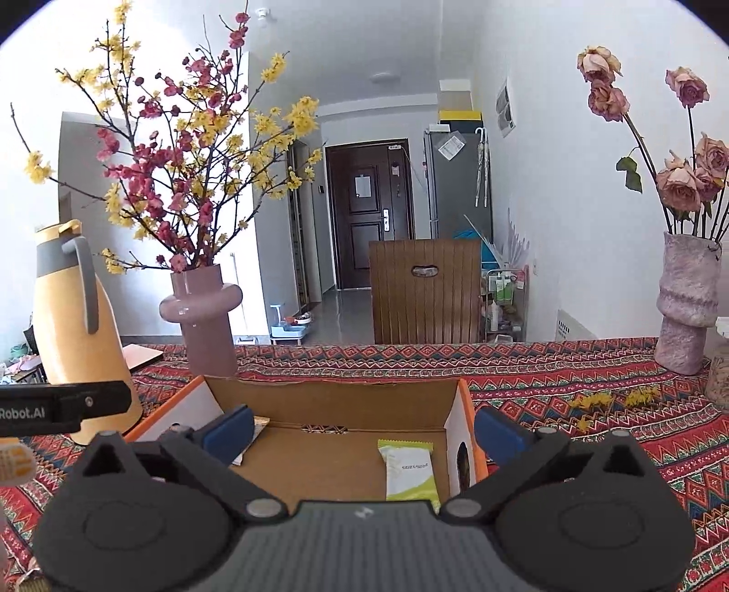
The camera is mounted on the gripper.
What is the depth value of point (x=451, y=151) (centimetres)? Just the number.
262.0

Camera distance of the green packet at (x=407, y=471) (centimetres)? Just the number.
28.3

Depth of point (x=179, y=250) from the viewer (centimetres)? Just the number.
44.8

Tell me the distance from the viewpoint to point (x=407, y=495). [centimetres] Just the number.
25.1

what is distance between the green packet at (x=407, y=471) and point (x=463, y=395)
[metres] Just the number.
0.092

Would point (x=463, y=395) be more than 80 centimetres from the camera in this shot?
no

